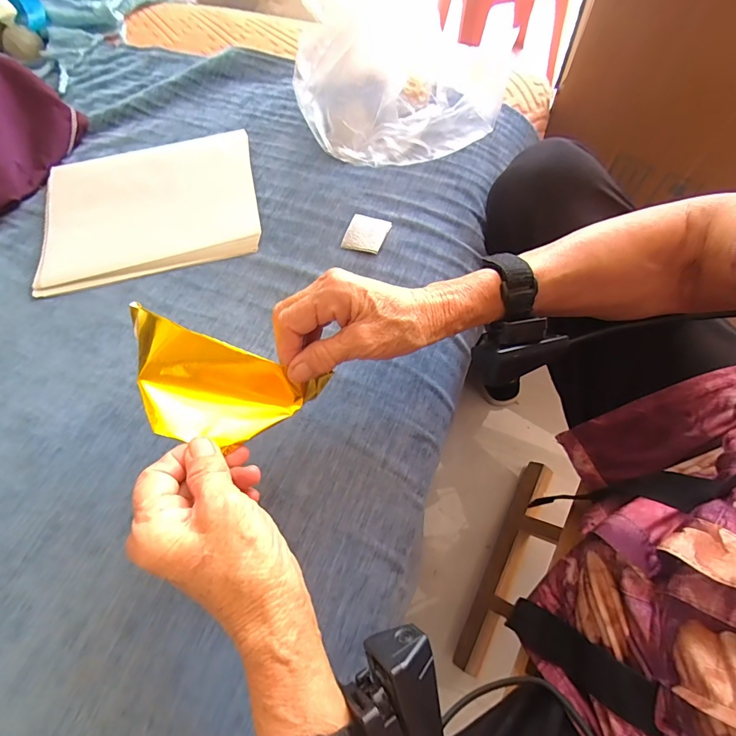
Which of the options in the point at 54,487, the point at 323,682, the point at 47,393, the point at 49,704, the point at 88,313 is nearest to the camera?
the point at 323,682

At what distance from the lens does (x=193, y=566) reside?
0.660ft

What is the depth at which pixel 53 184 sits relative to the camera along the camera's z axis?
1.650ft

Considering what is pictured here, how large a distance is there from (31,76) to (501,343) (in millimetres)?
674

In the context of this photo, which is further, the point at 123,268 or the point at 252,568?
the point at 123,268

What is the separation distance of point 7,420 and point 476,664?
2.146ft

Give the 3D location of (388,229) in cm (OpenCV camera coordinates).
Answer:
(2.2, -14.7, 42.5)

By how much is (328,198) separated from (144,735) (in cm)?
49.1

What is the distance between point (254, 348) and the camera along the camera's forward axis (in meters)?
0.39

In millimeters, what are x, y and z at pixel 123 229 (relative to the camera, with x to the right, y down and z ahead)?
(-290, -164, 472)

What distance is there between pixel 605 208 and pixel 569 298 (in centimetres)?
12.5

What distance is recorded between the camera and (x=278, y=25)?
62.8cm

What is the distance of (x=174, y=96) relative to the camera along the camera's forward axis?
0.56 meters

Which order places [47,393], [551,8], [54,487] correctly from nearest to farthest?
1. [54,487]
2. [47,393]
3. [551,8]

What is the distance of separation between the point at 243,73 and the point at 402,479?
0.60 meters

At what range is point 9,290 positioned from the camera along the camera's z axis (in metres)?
0.45

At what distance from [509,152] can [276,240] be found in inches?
11.81

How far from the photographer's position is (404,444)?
0.35 metres

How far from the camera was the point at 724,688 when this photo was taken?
7.06 inches

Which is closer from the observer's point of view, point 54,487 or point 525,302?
point 525,302

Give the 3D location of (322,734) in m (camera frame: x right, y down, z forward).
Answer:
(-0.021, 0.173, 0.189)

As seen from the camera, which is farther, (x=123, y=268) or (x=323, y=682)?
(x=123, y=268)

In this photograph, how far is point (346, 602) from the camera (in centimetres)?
29.7
